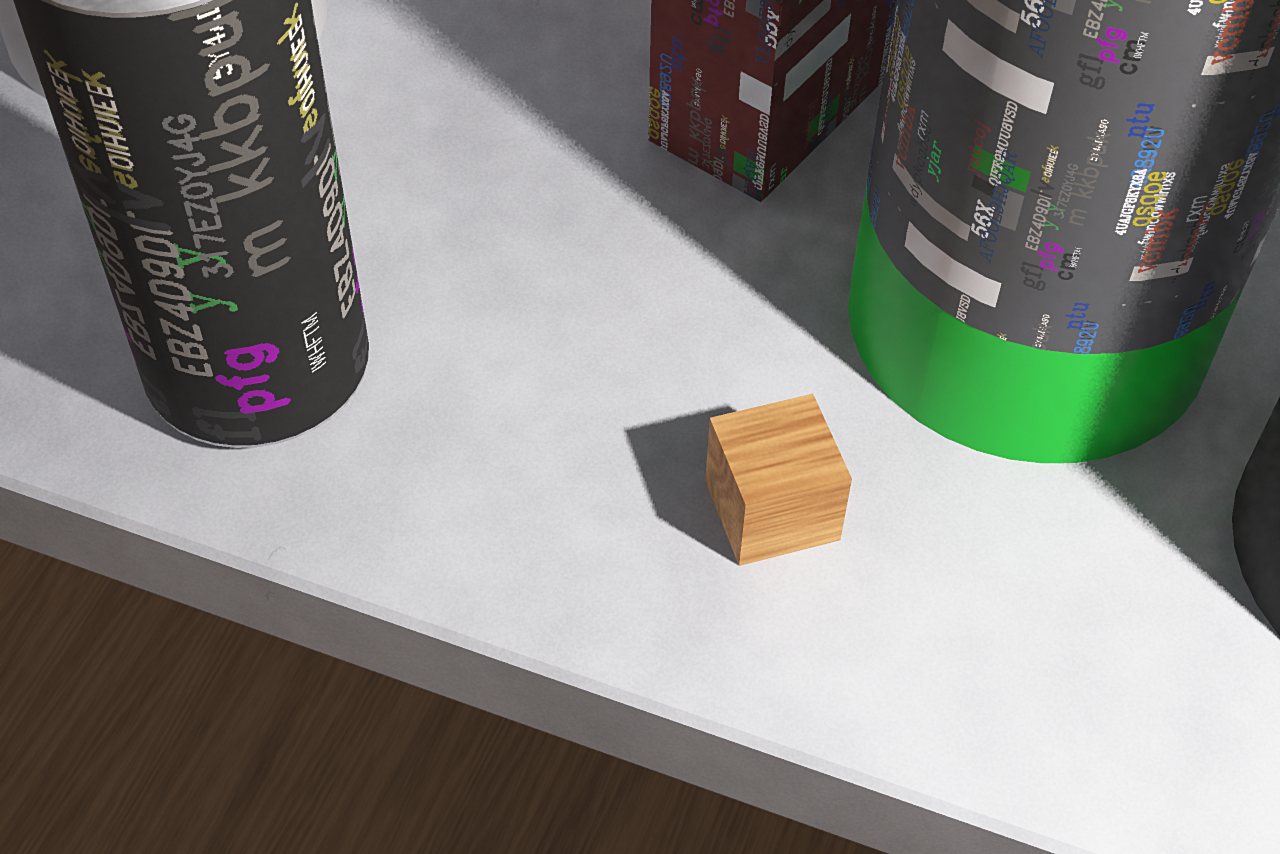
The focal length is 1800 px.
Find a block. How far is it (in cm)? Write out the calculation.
Position in the image: (777, 479)
Edge pixels: (759, 406), (796, 551)
Size in the image = sqrt((796 - 759)**2 + (551 - 406)**2) = 150 px
Actual size ~ 3.3 cm
Distance = focal length * actual size / size in the image = 1800 * 3.3 / 150 = 39.6 cm
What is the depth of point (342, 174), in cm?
46.6
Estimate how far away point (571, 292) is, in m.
0.443
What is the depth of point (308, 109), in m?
0.349
